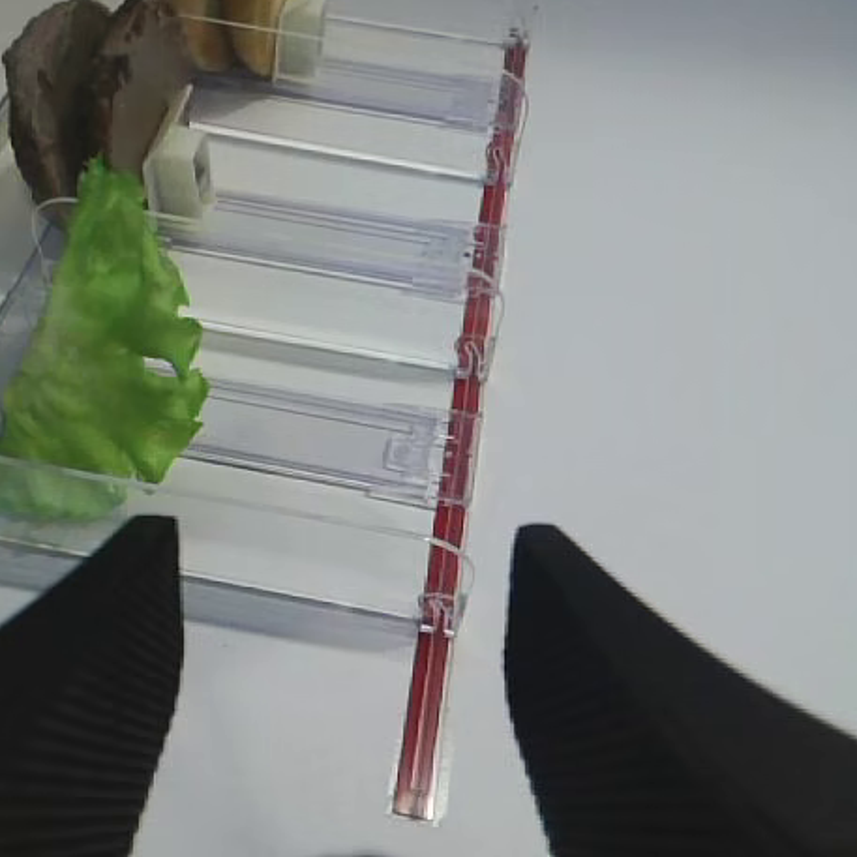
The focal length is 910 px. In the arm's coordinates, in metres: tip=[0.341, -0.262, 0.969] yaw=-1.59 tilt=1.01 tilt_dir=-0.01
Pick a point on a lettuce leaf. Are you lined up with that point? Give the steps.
Lettuce leaf: at (87, 407)
Going straight down, the gripper lands at: (361, 825)
Gap right in the picture ~ -0.086 m
Gap up in the picture ~ 0.111 m
Picture right, in the arm's axes = (cos(yaw), sin(yaw)) = (cos(-1.59), sin(-1.59)) = (-0.019, -1.000)
Picture up, in the arm's axes = (-sin(yaw), cos(yaw)) = (1.000, -0.019)
Move = gap right * picture right + gap up * picture up = -0.086 * (-0.019, -1.000) + 0.111 * (1.000, -0.019) = (0.113, 0.084) m
Goal = tip + move = (0.341, -0.262) + (0.113, 0.084) = (0.454, -0.178) m
Distance to move = sqrt(0.113**2 + 0.084**2) = 0.141 m
Lined up (within 0.02 m)? 0.141 >= 0.02, so no
